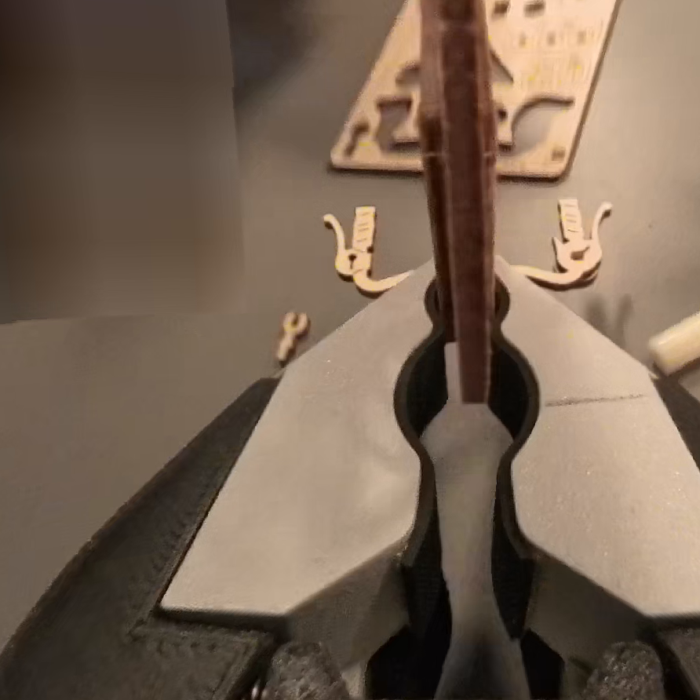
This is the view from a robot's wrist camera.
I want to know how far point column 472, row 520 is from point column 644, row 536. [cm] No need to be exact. ~9 cm
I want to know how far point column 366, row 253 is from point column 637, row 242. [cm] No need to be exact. ~9 cm
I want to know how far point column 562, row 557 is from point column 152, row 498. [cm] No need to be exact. ~5 cm
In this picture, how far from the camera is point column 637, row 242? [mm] About 168 mm.
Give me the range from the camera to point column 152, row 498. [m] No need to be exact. The camera is 0.08 m from point column 152, row 498.
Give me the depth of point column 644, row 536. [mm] 68 mm, roughly.
